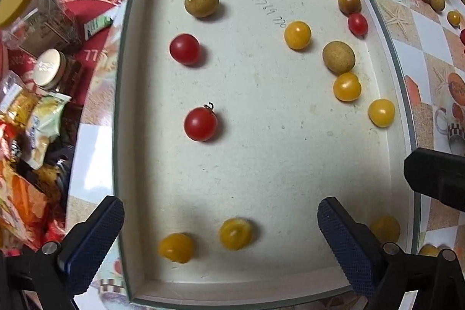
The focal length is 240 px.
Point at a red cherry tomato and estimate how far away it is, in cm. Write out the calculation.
Pixel: (202, 121)
Edges: (184, 130), (216, 118)
Size in pixels = sqrt((216 - 184)^2 + (130 - 118)^2) = 34 px
Real size: about 2.2 cm
Distance from the camera = focal length * real size / size in pixels = 240 * 2.2 / 34 = 15.5 cm
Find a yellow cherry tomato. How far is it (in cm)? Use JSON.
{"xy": [346, 87], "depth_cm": 15.3}
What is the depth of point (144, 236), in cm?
15.3
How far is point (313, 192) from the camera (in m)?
0.155
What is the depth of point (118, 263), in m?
0.151
